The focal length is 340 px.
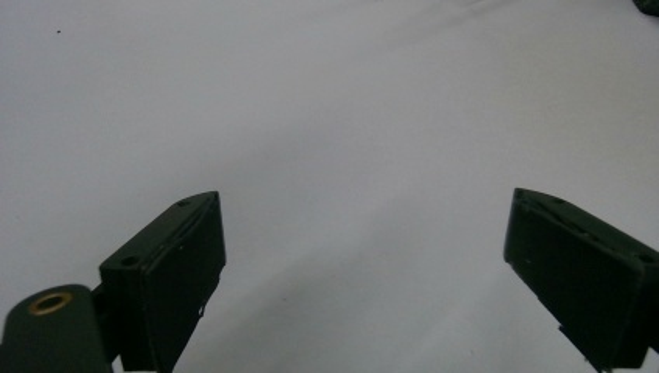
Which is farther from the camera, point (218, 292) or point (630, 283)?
point (218, 292)

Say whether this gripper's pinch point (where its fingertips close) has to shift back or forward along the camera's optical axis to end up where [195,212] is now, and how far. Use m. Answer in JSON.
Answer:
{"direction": "back", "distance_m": 0.034}

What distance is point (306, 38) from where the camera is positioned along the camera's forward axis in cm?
24.3

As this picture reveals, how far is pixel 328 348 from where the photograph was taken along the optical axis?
0.403ft

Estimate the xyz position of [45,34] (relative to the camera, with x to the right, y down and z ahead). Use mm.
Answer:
(-189, -101, 223)

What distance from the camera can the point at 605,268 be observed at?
0.209 feet

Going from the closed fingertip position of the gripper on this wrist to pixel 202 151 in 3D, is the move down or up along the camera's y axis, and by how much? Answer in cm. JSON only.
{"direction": "up", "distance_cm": 2.6}

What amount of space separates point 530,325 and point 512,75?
0.174m

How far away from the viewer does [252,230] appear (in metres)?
0.149

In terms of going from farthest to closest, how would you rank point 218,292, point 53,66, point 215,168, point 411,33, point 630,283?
1. point 411,33
2. point 53,66
3. point 215,168
4. point 218,292
5. point 630,283

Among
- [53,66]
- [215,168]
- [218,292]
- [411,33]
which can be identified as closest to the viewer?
[218,292]

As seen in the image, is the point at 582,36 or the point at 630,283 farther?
the point at 582,36

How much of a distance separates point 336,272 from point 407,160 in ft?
0.243

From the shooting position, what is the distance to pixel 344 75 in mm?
220

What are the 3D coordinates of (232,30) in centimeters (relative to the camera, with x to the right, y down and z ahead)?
(-7.1, -11.3, 24.3)

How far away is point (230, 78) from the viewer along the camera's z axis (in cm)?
21.0

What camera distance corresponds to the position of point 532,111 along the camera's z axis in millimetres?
212

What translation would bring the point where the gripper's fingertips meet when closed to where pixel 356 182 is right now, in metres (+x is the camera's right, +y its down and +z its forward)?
(0.004, -0.010, 0.055)

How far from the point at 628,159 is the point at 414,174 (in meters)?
0.130

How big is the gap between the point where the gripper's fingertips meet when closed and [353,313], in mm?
45

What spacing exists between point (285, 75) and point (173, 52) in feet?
0.254

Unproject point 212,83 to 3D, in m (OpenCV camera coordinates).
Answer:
(-0.072, -0.063, 0.206)

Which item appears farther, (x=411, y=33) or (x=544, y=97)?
(x=411, y=33)

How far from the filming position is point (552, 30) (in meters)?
0.277

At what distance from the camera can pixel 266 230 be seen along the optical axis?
0.491ft

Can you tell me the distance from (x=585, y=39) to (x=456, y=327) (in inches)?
10.82

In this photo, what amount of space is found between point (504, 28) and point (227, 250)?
27.5 centimetres
